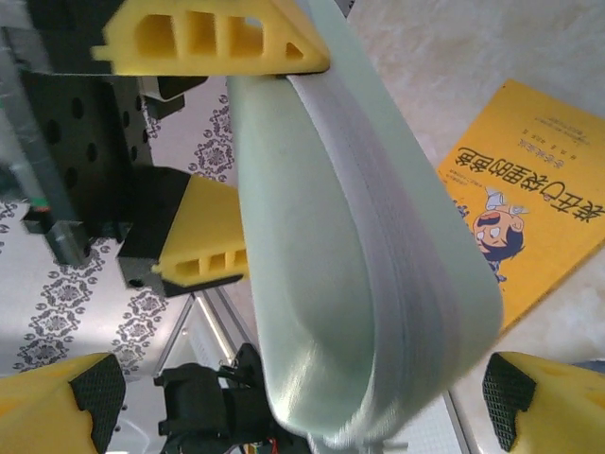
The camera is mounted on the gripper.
Q1. How far does the surface at <388, 252> sit from the surface at <186, 339>? (Unit: inches)
A1. 26.9 inches

Q2. What is the distance between the camera and the surface at <575, 15>? (Unit: inches)
A2. 12.2 inches

Q3. Tell me the distance from the viewpoint to the surface at <511, 84>. (Unit: inches)
A3. 12.4 inches

Q4. closest to cam between the surface at <520, 381> and the surface at <512, 185>?
A4. The surface at <520, 381>

Q5. How far away does the surface at <186, 339> sit from the point where this was shot? (Unit: inches)
A5. 27.0 inches

Q6. Say whether the surface at <554, 411> is located less than 5 inches from the camera that shot this.
A6. Yes

